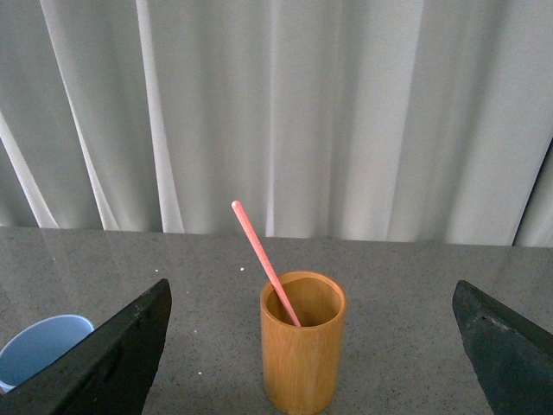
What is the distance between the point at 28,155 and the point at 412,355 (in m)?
0.682

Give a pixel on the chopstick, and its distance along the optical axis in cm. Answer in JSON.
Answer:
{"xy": [264, 260], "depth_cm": 33.3}

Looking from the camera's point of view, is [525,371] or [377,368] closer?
[525,371]

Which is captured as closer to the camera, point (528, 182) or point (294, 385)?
point (294, 385)

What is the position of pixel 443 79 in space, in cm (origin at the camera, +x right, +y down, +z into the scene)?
(24.4, -19.5, 50.2)

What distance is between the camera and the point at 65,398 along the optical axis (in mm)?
59

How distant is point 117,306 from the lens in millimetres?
498

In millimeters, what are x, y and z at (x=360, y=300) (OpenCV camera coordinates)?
(122, 129, 504)

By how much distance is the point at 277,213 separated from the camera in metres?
0.621

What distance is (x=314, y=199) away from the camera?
2.025 ft

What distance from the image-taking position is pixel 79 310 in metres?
0.493

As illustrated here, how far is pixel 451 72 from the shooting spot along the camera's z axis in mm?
500

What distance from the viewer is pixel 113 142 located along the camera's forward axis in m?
0.579

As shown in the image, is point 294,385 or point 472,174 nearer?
point 294,385

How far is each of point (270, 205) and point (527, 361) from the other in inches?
21.83

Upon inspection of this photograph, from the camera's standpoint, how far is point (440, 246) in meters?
0.621

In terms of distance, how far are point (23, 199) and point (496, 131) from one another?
86.4 centimetres

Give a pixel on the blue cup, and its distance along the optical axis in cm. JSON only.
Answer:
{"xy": [38, 350], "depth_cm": 33.1}

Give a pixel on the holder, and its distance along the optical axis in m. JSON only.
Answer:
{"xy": [301, 347], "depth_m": 0.301}

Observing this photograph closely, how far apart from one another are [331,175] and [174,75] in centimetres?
30.4
